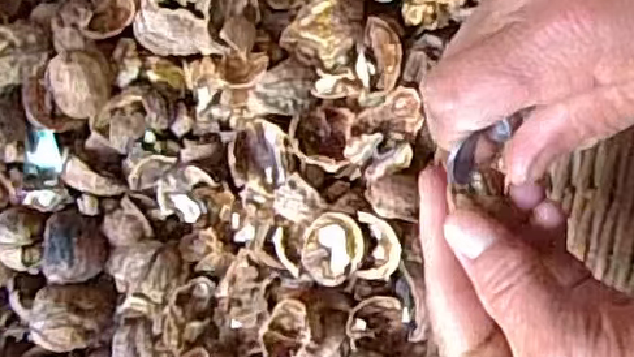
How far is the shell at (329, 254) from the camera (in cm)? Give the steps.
Endpoints: (332, 212), (332, 287)
Physical size ≈ 3.3 cm
Apparent size = 287 - 212 = 75 px
Focal length ≈ 810 px
Depth = focal length * physical size / apparent size = 810 * 3.3 / 75 = 35.6 cm
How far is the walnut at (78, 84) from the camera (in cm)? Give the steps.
Endpoints: (78, 49), (78, 120)
Physical size ≈ 3.3 cm
Apparent size = 120 - 49 = 71 px
Depth = focal length * physical size / apparent size = 810 * 3.3 / 71 = 37.6 cm
